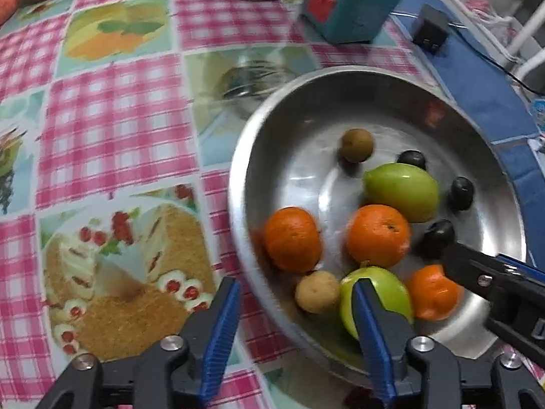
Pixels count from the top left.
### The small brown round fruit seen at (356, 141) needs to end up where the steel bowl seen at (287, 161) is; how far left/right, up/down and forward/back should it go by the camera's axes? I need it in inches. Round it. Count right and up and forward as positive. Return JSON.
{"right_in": -2, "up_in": -1, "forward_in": 0}

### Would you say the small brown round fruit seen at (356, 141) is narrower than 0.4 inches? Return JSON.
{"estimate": false}

